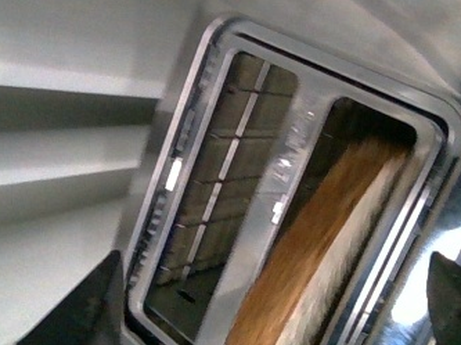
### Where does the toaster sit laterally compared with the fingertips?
right by 4.0cm

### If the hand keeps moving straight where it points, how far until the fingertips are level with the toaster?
roughly 16.3cm

